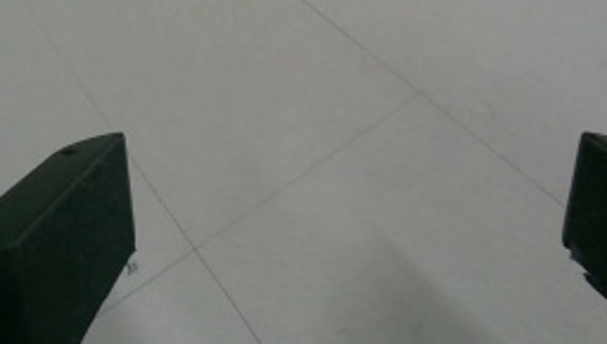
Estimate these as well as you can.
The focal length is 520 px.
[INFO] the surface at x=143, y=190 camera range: 7 inches
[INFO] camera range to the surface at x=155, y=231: 6 inches
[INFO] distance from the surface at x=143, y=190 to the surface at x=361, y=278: 3 inches
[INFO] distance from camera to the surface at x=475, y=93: 7 inches
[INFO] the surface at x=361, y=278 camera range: 6 inches
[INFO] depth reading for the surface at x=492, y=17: 8 inches
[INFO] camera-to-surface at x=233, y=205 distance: 6 inches
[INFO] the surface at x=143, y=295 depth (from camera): 6 inches
